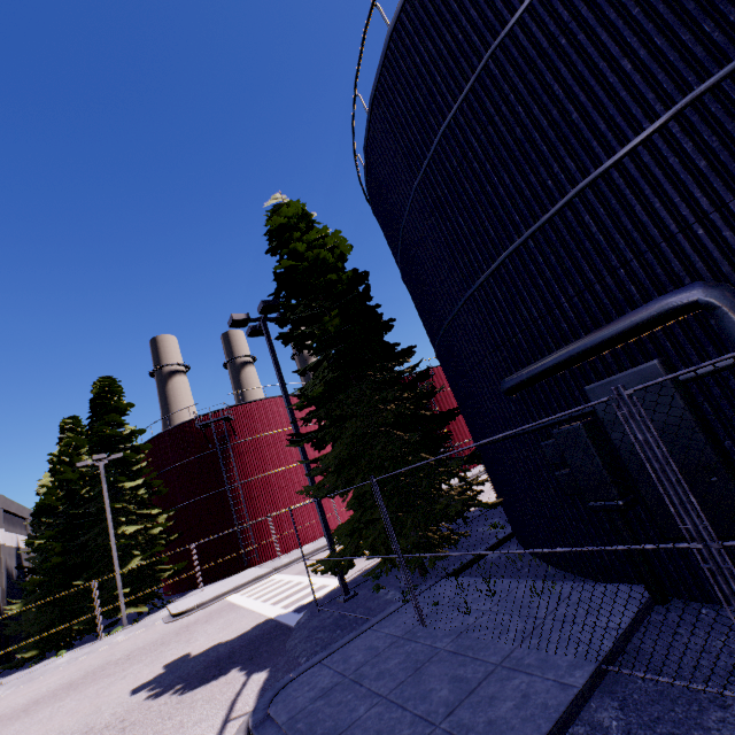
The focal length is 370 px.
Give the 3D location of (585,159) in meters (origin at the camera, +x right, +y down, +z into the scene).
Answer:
(3.25, -3.11, 5.49)

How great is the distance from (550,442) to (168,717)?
10.2 metres

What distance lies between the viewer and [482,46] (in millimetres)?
6535

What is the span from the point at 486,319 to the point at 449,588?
6.32 m

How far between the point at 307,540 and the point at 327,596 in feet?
56.9

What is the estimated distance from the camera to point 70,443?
2936 cm

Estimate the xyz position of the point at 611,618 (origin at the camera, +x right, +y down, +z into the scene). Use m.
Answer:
(3.53, 3.63, 5.32)

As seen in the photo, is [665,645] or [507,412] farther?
[507,412]

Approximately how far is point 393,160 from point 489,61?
349 centimetres

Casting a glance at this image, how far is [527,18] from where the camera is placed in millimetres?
5898

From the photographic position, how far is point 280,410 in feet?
105

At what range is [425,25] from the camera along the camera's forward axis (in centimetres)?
754

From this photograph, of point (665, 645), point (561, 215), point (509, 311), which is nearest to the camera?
point (665, 645)

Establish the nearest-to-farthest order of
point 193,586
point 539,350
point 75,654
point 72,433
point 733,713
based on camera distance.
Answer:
point 733,713
point 539,350
point 75,654
point 193,586
point 72,433

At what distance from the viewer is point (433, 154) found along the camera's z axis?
8.06m

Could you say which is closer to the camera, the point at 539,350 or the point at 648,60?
the point at 648,60

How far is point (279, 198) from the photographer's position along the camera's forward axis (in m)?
15.2

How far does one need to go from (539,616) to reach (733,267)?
5790mm

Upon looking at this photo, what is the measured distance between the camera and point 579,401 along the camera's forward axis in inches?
243

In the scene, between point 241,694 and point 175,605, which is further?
point 175,605

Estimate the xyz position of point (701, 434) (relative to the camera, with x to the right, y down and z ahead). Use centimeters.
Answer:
(419, 84, 461)

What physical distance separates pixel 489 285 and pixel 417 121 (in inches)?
166

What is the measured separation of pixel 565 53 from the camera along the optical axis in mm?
5535
